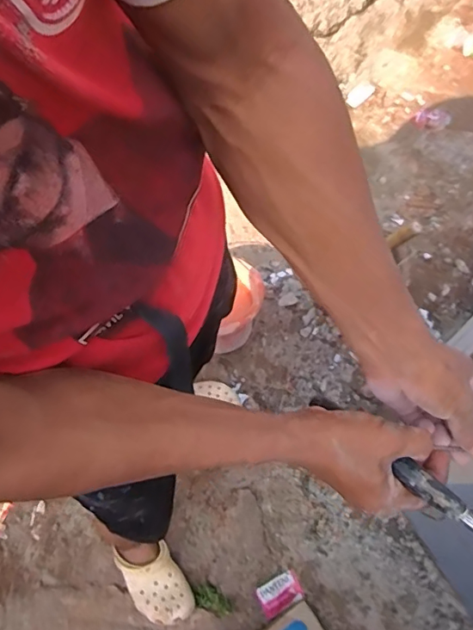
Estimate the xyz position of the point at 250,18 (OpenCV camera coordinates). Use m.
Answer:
(0.007, -0.150, 0.256)

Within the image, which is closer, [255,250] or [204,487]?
[204,487]

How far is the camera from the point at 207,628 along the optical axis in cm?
101.2

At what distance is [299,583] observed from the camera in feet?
3.529

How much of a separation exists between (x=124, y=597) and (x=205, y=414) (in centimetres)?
86.5

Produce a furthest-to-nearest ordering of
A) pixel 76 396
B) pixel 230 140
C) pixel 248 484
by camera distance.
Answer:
pixel 248 484
pixel 76 396
pixel 230 140

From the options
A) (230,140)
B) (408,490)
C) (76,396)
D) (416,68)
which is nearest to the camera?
(230,140)

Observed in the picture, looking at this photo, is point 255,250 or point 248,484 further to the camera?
point 255,250

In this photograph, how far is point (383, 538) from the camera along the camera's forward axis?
43.66 inches

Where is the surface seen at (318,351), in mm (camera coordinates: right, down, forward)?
(212, 95, 1307)

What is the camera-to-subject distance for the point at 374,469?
394 mm

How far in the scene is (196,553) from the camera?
1083 millimetres

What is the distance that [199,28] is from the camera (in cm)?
24.4

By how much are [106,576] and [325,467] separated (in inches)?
33.94

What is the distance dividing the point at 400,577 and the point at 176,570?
1.569 ft

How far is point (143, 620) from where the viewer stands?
3.320ft

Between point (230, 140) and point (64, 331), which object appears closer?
point (230, 140)

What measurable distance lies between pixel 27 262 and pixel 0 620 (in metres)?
1.092

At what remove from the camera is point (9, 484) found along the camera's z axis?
32.1 cm

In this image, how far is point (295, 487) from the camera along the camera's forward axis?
44.71 inches

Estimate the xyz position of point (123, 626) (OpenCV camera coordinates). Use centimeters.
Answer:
(-24.3, 67.0, 107.4)

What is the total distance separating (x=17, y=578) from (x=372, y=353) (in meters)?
1.045

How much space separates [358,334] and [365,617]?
0.928 meters
